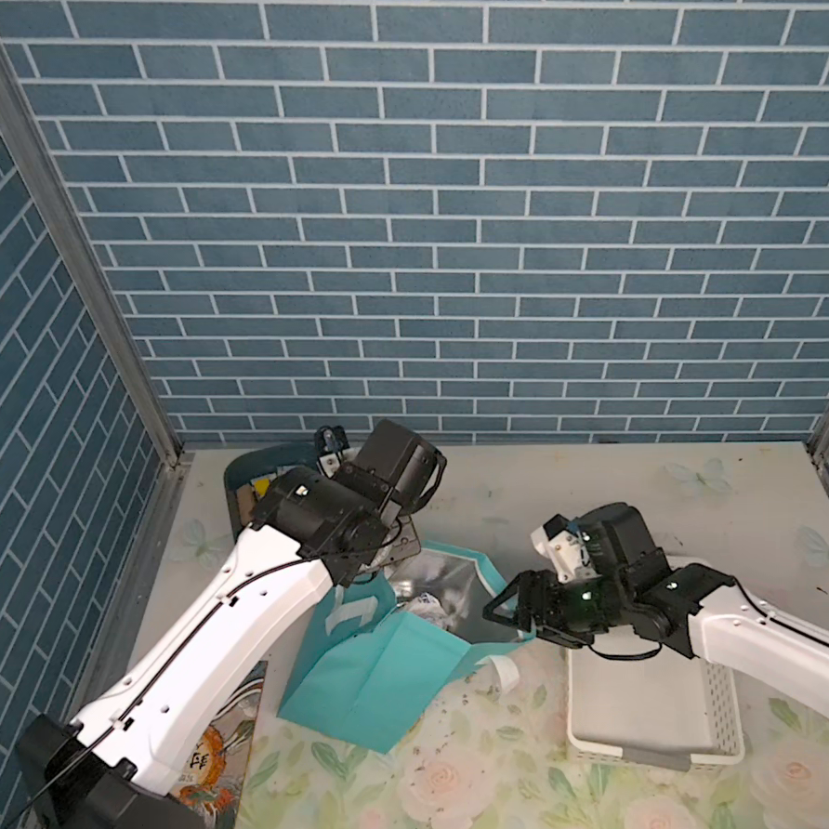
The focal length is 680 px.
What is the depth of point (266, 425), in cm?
124.7
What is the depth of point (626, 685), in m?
0.955
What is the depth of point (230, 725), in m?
0.900
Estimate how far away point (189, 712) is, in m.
0.435
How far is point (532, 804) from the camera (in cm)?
84.5
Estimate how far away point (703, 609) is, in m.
0.604
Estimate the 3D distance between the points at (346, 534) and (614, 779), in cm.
55.8
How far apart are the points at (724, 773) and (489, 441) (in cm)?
67.3
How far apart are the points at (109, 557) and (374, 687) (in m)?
0.553
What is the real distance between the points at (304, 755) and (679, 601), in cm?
53.4
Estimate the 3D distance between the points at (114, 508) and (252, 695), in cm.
40.8
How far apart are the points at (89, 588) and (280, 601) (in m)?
0.698
